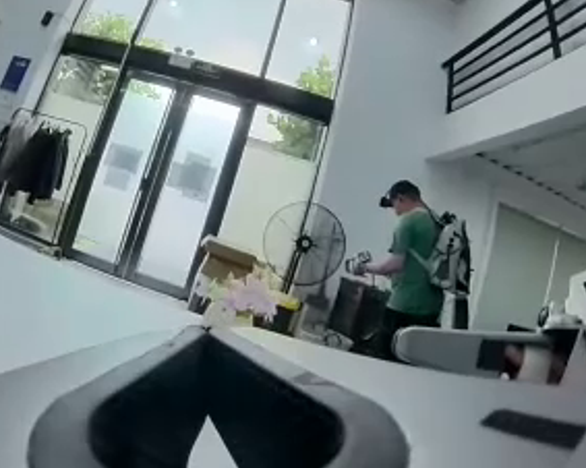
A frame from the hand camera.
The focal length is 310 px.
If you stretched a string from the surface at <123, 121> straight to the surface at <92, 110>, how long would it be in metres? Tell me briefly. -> Approximately 0.41 m.
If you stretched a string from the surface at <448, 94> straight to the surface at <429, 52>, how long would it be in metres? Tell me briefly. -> Approximately 0.61 m.
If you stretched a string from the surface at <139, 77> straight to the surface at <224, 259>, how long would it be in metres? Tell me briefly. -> Approximately 2.37 m.
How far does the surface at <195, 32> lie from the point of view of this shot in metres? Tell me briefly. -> 3.19 m from the camera.
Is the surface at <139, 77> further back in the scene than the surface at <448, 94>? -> no
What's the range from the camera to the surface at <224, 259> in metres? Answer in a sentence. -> Its depth is about 2.91 m.
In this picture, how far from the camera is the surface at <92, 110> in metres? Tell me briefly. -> Around 2.90 m.
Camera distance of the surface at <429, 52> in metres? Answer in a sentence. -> The depth is 3.67 m.
